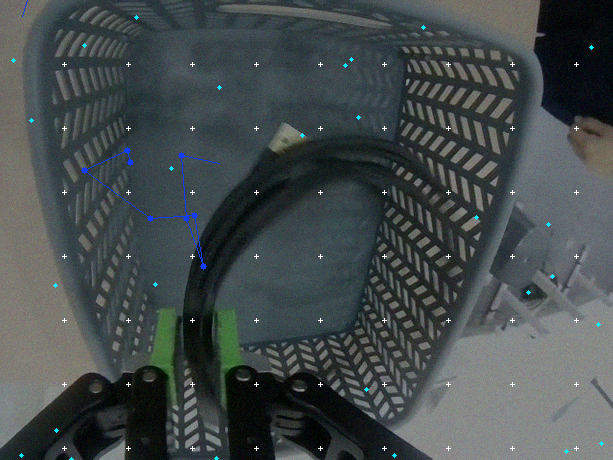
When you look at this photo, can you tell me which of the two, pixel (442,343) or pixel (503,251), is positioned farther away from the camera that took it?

pixel (503,251)

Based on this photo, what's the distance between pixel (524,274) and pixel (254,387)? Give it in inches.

57.3

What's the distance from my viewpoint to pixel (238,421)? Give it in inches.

3.0

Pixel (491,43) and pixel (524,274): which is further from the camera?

pixel (524,274)

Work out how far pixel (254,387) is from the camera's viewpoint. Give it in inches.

3.6

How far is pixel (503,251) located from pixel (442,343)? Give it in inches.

46.0

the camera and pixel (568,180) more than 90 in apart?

No.

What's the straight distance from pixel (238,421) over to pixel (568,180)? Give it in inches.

81.7

